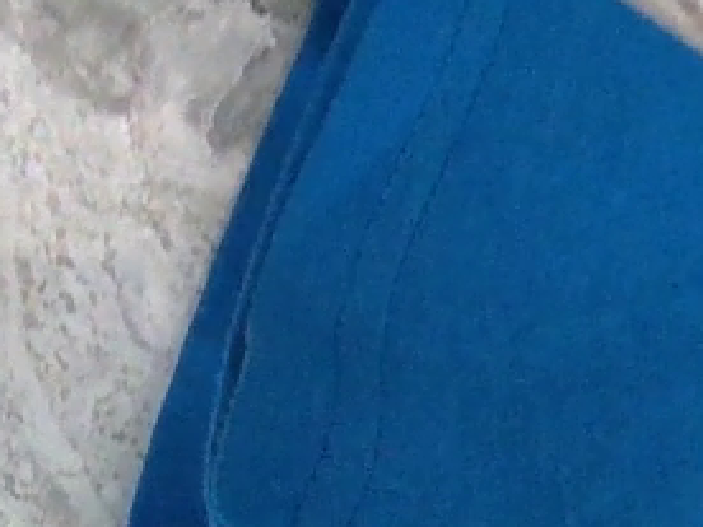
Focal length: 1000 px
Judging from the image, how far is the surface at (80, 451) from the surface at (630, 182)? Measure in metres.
About 0.096 metres.

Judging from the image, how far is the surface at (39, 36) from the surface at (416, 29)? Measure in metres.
About 0.055 metres.

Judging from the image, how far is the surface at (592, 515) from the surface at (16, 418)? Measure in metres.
About 0.091 metres.

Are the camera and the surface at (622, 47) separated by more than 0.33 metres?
No.

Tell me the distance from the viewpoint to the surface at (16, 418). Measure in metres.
About 0.141 metres.

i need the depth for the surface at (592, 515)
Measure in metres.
About 0.159 metres.

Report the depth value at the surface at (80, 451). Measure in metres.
About 0.144 metres.

